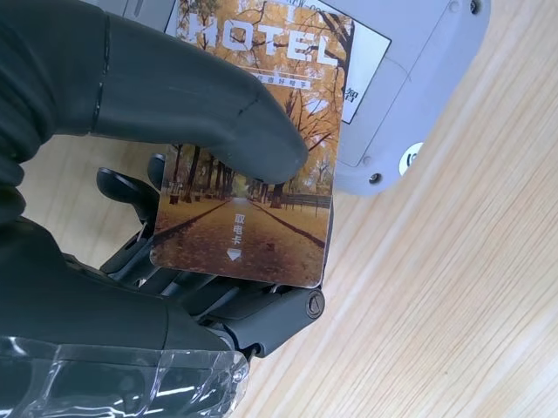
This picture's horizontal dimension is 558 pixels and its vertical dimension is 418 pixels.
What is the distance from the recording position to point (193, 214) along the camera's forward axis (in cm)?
12.7

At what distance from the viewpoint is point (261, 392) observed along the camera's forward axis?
0.723 feet

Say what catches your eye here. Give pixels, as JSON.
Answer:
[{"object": "orange autumn-picture card printed HOTEL", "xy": [248, 234]}, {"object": "grey card reader", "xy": [425, 79]}]

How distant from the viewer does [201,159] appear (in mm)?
128

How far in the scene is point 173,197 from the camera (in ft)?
0.419
